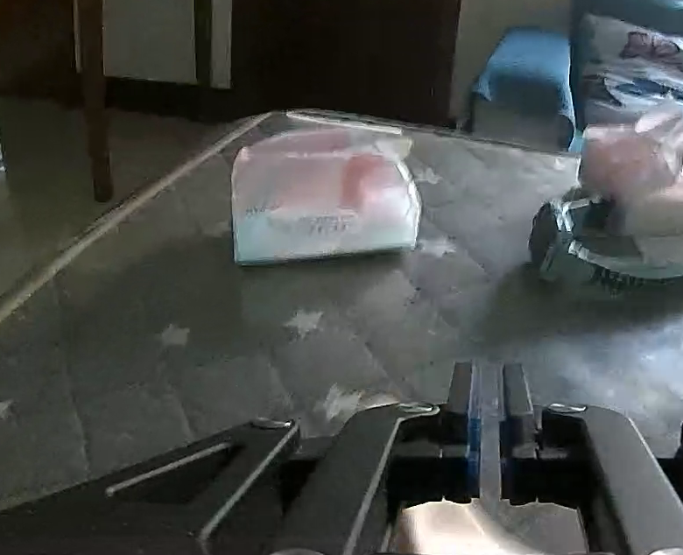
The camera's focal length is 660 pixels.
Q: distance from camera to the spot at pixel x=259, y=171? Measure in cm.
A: Looks like 41.1 cm.
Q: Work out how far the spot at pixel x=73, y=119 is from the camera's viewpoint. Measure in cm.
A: The spot at pixel x=73, y=119 sits about 259.2 cm away.
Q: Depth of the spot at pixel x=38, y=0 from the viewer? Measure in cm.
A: Roughly 249.4 cm from the viewpoint.
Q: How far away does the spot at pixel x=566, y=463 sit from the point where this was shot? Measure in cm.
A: Roughly 9.5 cm from the viewpoint.
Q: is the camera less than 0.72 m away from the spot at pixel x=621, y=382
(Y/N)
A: Y
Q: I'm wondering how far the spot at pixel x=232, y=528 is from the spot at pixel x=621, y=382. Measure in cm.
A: Around 30.6 cm.
